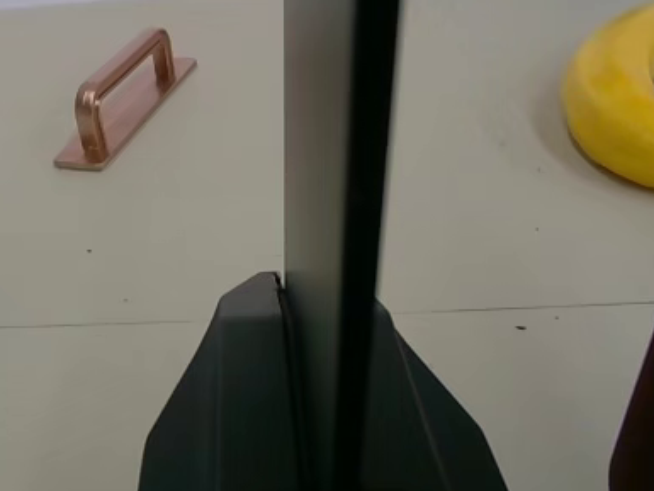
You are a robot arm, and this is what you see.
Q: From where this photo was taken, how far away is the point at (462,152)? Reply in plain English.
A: The depth is 311 mm.
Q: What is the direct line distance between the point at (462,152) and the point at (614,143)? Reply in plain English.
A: Around 61 mm, point to point.
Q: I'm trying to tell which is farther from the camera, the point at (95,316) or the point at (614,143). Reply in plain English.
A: The point at (614,143), I'd say.
